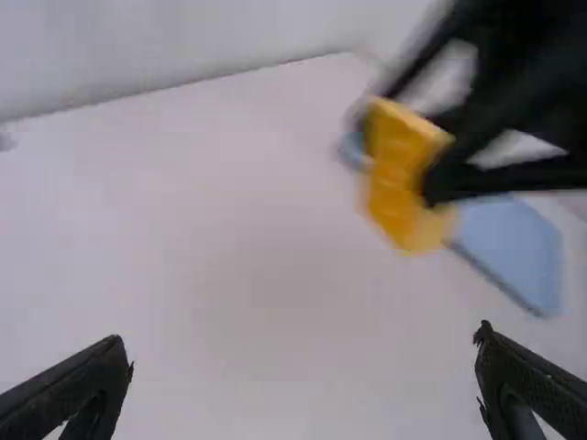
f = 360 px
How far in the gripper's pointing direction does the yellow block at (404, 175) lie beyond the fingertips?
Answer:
1.4 in
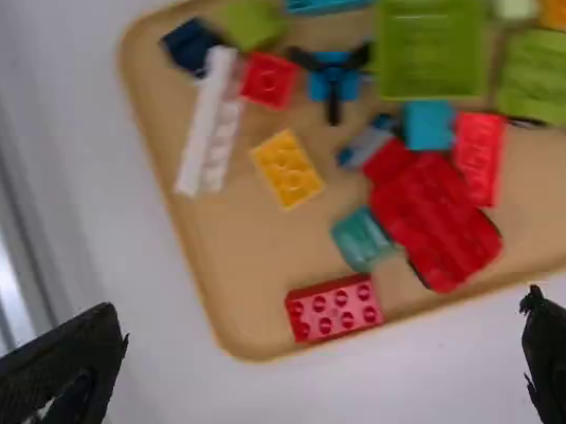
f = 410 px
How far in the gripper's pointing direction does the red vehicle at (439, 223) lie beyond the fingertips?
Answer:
6.1 in
